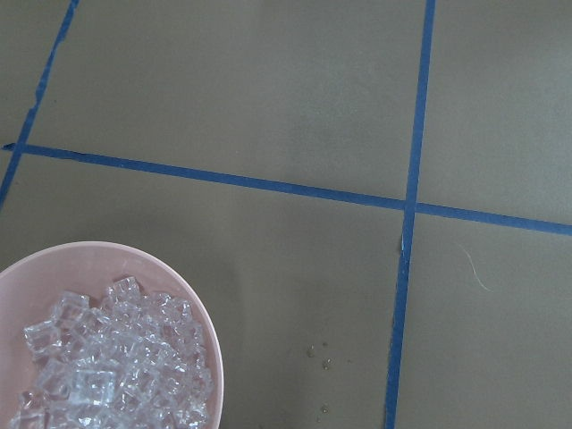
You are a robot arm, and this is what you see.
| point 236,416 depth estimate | 36 centimetres |
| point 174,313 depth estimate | 34 centimetres |
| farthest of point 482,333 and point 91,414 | point 482,333 |
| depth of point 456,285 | 38 centimetres |
